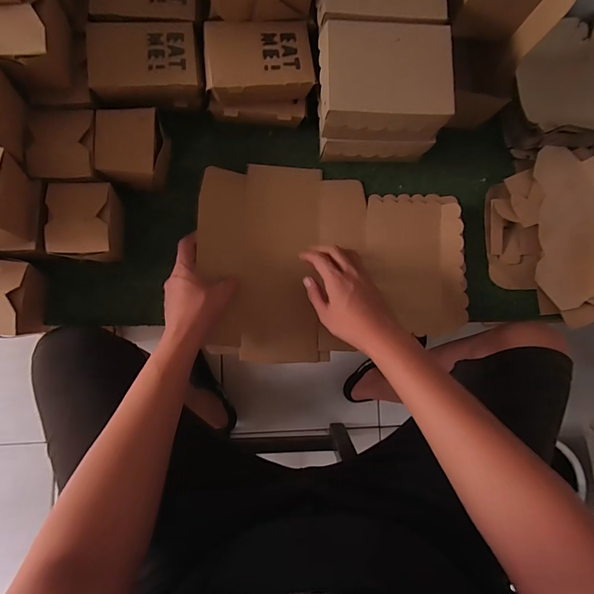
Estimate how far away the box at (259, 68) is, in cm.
57.9
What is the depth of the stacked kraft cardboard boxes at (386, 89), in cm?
57.9
